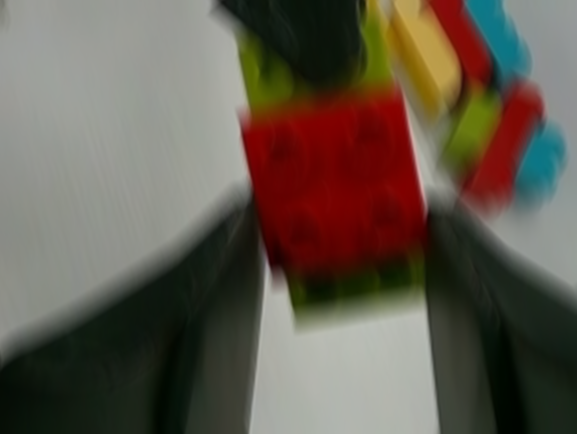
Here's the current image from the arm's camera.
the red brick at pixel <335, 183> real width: 1.2 inches.
